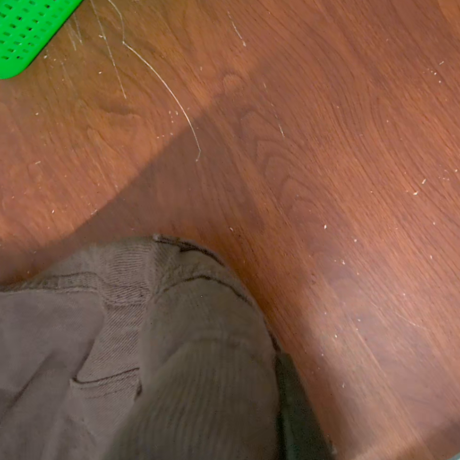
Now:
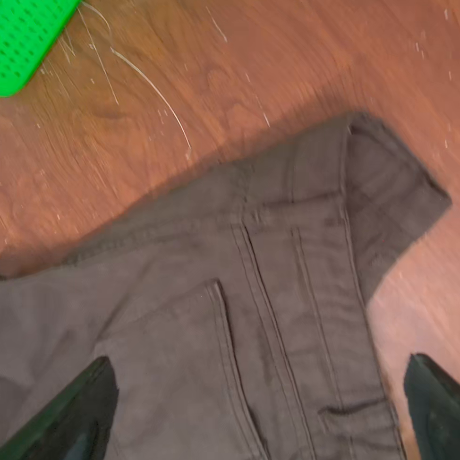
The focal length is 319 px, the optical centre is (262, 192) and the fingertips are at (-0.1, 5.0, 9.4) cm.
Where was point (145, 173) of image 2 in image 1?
[151, 173]
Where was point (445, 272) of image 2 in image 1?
[447, 294]
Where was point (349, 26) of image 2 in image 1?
[370, 45]
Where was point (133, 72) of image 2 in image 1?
[145, 68]
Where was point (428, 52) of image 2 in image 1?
[445, 80]
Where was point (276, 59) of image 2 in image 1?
[295, 71]
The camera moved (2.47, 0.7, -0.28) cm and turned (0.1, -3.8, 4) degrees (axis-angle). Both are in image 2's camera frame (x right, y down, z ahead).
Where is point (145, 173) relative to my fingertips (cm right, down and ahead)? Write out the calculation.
In image 1: (151, 173)
Lens distortion: small
Corrected for the turn = (151, 173) rotated by (-0.1, 3.8, -4) degrees = (173, 181)
Disparity in x = 173 − 145 = 28 px
Pixels from centre = 173 − 262 = -89 px
Depth = (focal length × move right − pixels from centre × move ahead) / disparity = (319 × 2.47 − (-89) × (-0.28)) / 28 = (787.93 − 24.92) / 28 = 763.01 / 28 = 27.3 cm
Right of the camera = (x − centre x) × depth / focal length = (145 − 262) × 27.3 / 319 = -10.0 cm
Down from the camera = (y − centre y) × depth / focal length = (173 − 192) × 27.3 / 319 = -1.6 cm
Offset = (right, down, depth) − fingertips = (-10.0, -1.6, 27.3) − (-0.1, 5.0, 9.4) = (-9.9, -6.6, 17.9) cm
Between the fingers? no
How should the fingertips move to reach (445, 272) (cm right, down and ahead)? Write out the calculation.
In image 1: (447, 294)
Lens distortion: small
Corrected for the turn = (447, 294) rotated by (-0.1, 3.8, -4) degrees = (484, 285)
Disparity in x = 484 − 445 = 39 px
Pixels from centre = 484 − 262 = 222 px
Depth = (focal length × move right − pixels from centre × move ahead) / disparity = (319 × 2.47 − 222 × (-0.28)) / 39 = (787.93 − (-62.16)) / 39 = 850.09 / 39 = 21.8 cm
Right of the camera ≈ 12.6 cm
Down from the camera ≈ 5.1 cm
Offset = (right, down, depth) − fingertips = (12.6, 5.1, 21.8) − (-0.1, 5.0, 9.4) = (12.7, 0.1, 12.4) cm
Between the fingers? no
